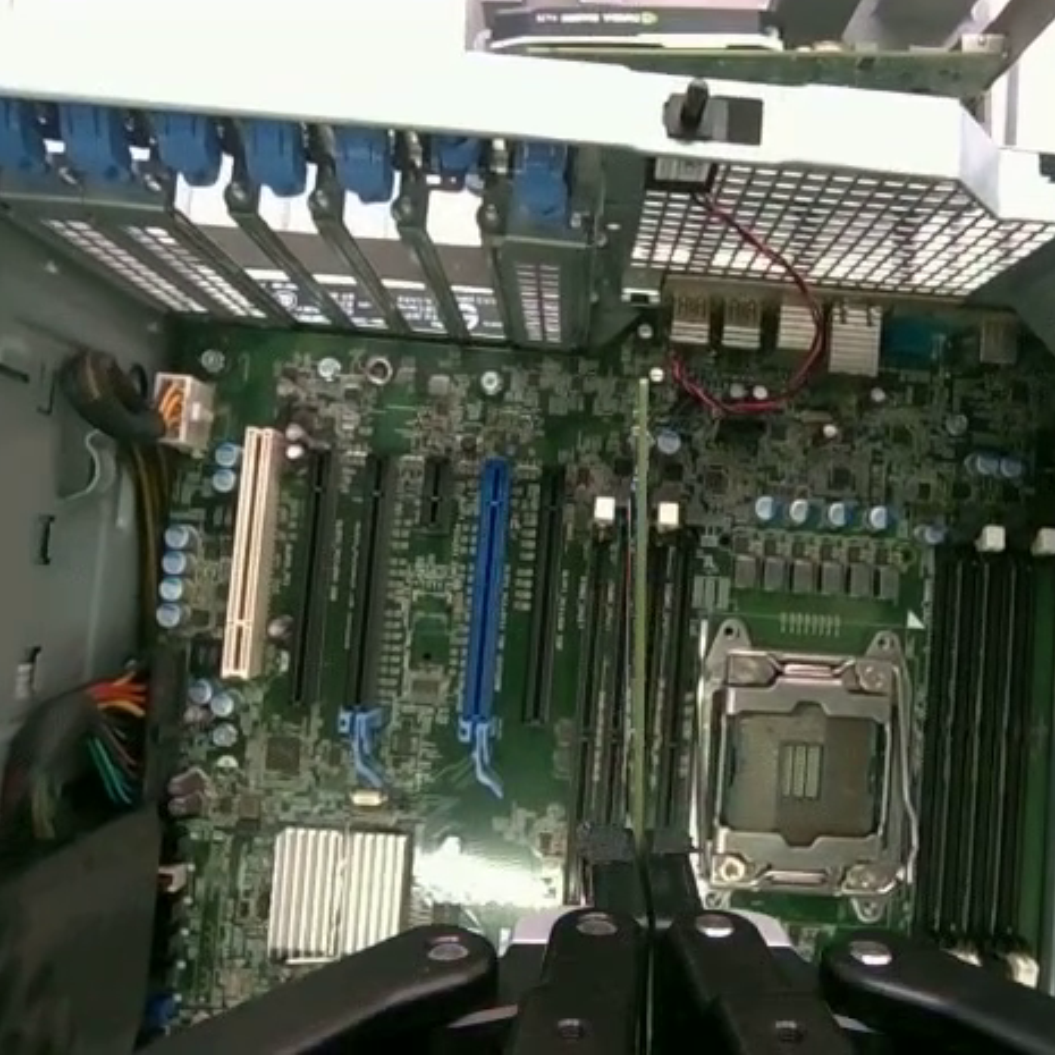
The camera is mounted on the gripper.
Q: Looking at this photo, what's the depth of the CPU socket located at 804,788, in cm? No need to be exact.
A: Somewhere near 32cm.
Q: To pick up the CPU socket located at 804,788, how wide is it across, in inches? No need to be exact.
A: It's about 3in across.
